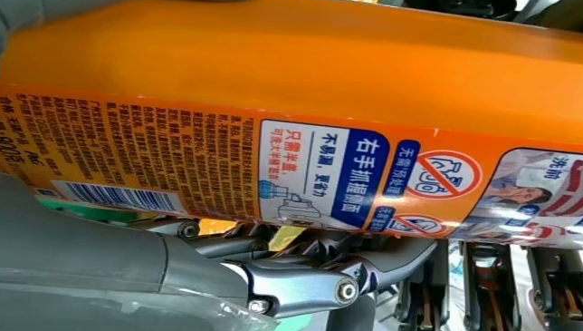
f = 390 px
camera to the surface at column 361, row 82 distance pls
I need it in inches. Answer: 3.5 in.
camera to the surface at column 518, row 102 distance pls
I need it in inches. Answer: 3.3 in.
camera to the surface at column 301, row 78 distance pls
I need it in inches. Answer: 3.5 in.
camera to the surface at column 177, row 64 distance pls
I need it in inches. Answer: 3.6 in.
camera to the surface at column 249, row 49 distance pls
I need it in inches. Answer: 3.5 in.
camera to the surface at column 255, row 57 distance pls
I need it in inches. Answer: 3.5 in.
